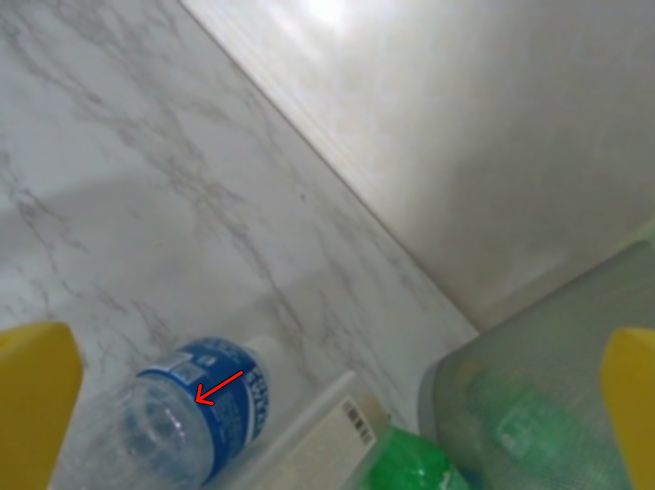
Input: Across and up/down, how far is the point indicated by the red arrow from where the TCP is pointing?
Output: Aiming the tool tip at the point indicated by the red arrow without moving forward requires 6.7 centimeters to the left and 13.1 centimeters down.
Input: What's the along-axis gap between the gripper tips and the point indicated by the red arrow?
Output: In the pointing direction, the distance still to close between the jaws and the point indicated by the red arrow is 9.3 centimeters.
